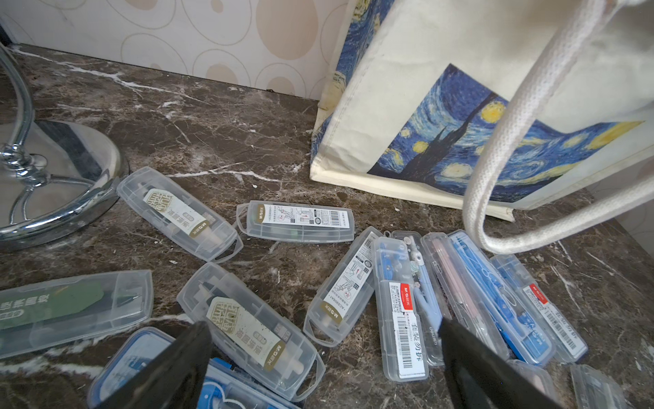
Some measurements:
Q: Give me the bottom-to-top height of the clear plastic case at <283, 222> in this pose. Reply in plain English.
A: Its top is 1.9 cm up.
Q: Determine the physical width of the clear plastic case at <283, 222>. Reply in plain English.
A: 4.3 cm or so.
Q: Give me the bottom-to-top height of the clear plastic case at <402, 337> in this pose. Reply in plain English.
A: I'd say 3.6 cm.
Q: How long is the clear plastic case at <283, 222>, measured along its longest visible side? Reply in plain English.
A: Probably 13.7 cm.
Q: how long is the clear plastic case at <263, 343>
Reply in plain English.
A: around 14.1 cm
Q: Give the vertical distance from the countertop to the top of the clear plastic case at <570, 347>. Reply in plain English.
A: It reaches 1.9 cm.
